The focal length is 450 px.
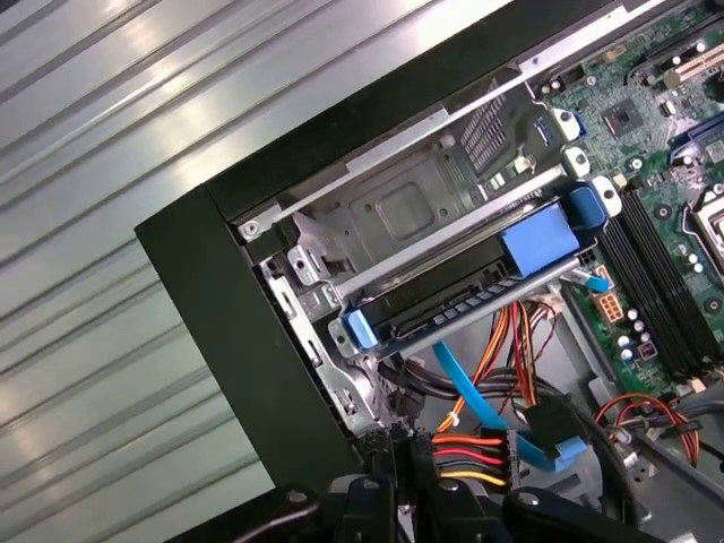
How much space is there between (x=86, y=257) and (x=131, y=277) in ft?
0.140

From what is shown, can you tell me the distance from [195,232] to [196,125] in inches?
8.48

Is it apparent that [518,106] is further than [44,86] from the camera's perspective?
No

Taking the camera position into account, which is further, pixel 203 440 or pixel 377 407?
pixel 203 440

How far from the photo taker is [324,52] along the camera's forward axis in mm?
348

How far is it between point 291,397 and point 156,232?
0.285 ft

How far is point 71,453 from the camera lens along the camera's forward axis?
1.234ft

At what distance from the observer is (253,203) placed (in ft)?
0.586

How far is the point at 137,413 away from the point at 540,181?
35.5cm

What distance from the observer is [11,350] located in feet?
1.235

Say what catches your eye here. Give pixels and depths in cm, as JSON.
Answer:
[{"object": "disk", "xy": [447, 307], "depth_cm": 19.6}]

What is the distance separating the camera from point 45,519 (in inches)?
14.96

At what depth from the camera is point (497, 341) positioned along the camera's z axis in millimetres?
291

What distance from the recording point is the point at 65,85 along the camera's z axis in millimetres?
362

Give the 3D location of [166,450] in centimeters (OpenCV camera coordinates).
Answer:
(-16.3, 14.5, 37.1)

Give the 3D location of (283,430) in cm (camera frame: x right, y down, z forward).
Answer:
(-3.2, 6.3, 18.3)

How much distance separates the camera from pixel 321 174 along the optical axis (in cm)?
18.0

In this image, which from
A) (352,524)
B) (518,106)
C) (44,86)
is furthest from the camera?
(44,86)
